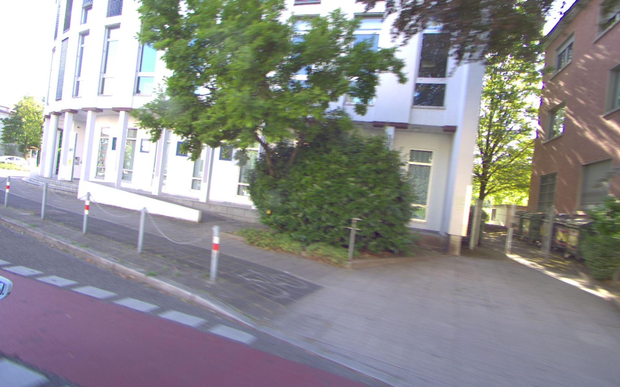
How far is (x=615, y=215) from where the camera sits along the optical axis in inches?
341

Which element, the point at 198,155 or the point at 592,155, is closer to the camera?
the point at 198,155

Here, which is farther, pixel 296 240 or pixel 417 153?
pixel 417 153

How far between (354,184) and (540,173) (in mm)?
15103

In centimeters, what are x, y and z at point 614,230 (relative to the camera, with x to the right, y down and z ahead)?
(795, 71, 837)

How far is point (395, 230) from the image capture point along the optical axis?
7530 millimetres

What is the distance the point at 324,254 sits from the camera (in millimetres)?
7220

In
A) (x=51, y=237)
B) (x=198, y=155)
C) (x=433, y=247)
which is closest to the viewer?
(x=51, y=237)

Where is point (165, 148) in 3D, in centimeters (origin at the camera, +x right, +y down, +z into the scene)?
(-635, -226, 1386)

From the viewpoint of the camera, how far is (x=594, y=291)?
6.97 m

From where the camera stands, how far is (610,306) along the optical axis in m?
5.89

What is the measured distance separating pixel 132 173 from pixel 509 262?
16.5m

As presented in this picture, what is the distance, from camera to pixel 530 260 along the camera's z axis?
1033 cm

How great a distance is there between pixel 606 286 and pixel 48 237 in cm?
1241

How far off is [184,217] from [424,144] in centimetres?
921

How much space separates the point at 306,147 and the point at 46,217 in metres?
7.33

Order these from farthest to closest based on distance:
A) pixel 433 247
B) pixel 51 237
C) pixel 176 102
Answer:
pixel 433 247 → pixel 176 102 → pixel 51 237

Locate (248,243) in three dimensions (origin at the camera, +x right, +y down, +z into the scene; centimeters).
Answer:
(-161, 101, 814)

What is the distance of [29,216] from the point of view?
28.3 ft

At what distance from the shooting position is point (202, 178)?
1321cm

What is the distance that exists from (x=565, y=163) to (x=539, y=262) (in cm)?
698

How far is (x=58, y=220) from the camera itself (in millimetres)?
8567
